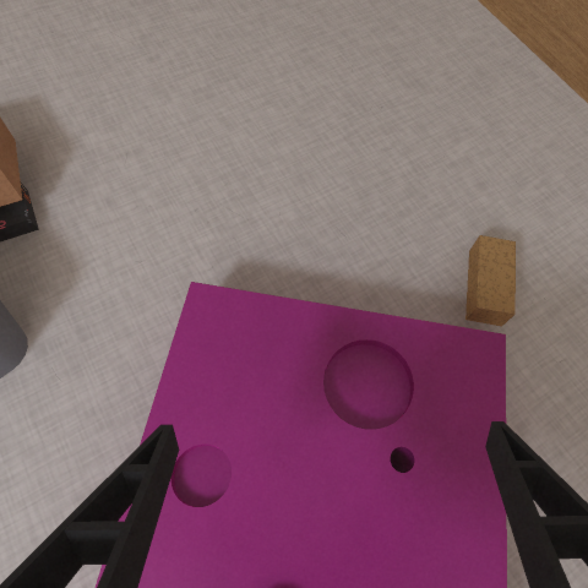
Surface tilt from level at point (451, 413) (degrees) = 0
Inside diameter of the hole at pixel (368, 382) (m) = 0.049
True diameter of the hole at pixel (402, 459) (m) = 0.013
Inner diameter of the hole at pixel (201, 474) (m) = 0.029
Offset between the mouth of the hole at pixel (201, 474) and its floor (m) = 0.007
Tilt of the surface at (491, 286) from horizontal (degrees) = 0
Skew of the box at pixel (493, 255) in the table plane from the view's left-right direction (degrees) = 78
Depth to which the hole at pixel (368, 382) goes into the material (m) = 0.009
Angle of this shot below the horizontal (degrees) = 65
